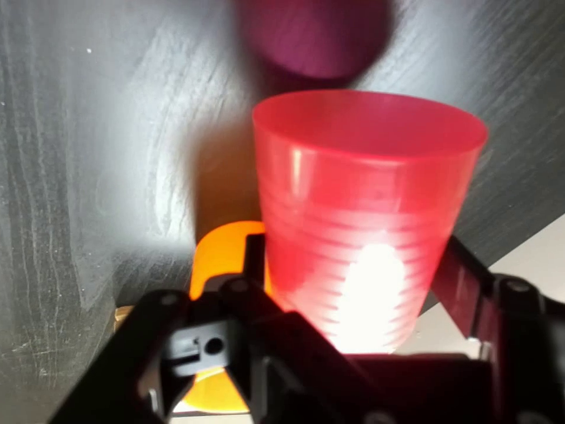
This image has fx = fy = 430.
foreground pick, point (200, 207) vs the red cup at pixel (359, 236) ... The red cup at pixel (359, 236)
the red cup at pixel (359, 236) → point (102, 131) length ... 12 centimetres
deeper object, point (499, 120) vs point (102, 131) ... Point (499, 120)
